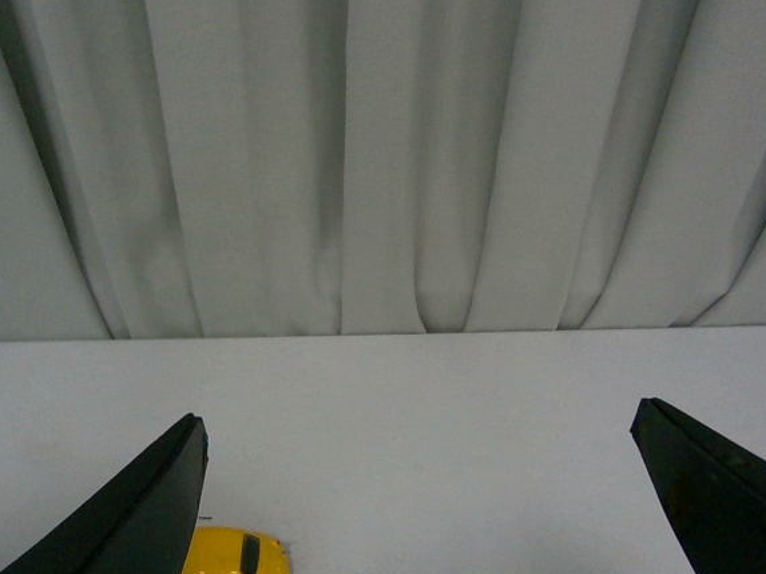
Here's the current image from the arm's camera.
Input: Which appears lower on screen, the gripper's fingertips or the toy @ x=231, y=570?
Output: The toy @ x=231, y=570.
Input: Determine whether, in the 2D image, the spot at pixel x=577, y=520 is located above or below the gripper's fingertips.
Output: Below.
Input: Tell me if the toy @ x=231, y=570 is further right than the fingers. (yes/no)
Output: No.
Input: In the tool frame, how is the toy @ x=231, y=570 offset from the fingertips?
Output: 80 mm to the left / 221 mm down / 111 mm forward.
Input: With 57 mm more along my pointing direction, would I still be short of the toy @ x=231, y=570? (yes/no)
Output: Yes.
